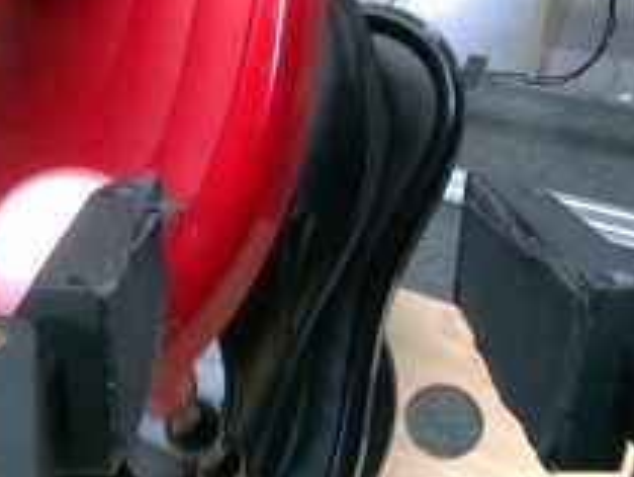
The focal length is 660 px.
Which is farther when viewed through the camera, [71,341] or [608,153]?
[608,153]

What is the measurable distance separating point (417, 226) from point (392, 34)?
10.6 cm

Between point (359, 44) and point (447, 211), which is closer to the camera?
point (359, 44)

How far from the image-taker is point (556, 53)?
5.397 ft

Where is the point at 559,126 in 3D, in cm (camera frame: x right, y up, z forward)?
(53.1, 24.9, 148.7)

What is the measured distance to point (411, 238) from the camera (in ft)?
1.085

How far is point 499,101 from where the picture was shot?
1.559 meters

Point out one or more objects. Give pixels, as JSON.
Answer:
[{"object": "pink knob", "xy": [31, 229]}]

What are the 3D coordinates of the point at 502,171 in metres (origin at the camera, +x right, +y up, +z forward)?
(0.387, 0.143, 1.423)

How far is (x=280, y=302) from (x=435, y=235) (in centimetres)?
109.3

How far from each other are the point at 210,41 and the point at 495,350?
96 millimetres

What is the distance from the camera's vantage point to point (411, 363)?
0.477 metres

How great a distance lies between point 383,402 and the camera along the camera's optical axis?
17.68 inches

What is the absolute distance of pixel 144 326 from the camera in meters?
0.084

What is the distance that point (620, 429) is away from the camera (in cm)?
7.9

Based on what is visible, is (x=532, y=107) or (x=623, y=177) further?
(x=532, y=107)

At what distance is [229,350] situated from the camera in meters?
0.256
